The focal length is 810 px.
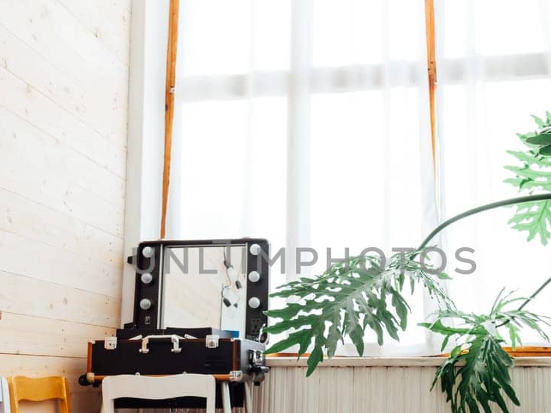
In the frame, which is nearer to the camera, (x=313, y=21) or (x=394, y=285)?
(x=394, y=285)

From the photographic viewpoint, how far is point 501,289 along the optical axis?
121 inches

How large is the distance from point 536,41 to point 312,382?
166cm

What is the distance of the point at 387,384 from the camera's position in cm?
307

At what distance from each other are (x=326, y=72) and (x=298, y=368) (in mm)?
1278

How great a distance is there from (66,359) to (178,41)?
156 centimetres

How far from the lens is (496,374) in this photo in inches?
107

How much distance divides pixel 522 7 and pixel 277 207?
1.30 meters

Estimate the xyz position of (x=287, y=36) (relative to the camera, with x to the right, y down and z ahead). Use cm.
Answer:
(5, -74, 359)

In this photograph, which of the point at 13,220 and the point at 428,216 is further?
the point at 428,216

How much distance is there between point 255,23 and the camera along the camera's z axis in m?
3.60

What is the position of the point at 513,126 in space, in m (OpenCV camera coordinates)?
(0.96, -0.32, 3.25)

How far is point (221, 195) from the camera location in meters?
3.47

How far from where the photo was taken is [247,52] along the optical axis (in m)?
3.62

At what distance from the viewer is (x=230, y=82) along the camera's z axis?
11.9ft

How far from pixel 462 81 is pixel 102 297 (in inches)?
67.5

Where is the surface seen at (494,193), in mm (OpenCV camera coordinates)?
(869, -52, 3185)

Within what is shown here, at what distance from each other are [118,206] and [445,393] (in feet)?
5.04

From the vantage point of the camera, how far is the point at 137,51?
11.7ft

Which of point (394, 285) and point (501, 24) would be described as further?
point (501, 24)

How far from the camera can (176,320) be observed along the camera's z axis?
329cm
